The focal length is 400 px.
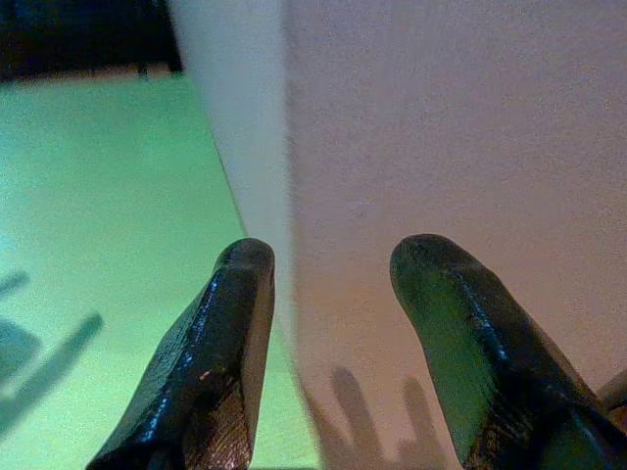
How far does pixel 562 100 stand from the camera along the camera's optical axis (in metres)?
0.14

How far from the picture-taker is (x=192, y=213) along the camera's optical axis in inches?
13.69

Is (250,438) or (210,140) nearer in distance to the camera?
(250,438)

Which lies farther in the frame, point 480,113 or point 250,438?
point 480,113

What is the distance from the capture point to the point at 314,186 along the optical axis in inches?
6.91

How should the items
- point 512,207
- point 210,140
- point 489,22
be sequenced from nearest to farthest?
1. point 489,22
2. point 512,207
3. point 210,140

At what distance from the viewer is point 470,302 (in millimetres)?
69

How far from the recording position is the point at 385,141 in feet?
0.46

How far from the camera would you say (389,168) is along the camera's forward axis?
0.15 metres

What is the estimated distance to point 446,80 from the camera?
0.13 m

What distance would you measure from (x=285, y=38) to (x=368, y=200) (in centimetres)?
7.5

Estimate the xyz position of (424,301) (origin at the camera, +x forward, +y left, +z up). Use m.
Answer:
(0.087, -0.024, -0.015)

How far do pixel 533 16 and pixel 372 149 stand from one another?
63 millimetres

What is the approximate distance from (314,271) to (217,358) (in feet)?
0.46

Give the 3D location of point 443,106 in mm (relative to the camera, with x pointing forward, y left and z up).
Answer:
(132, -43, 43)

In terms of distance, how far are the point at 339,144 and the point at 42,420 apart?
0.21 meters

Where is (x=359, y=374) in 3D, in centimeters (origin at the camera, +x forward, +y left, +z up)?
(23.1, -2.6, -8.4)

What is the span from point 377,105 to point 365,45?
19 millimetres

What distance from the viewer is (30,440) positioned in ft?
0.67

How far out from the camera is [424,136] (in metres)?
0.14

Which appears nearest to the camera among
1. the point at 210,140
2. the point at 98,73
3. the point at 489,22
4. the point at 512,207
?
the point at 489,22

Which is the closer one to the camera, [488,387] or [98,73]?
[488,387]
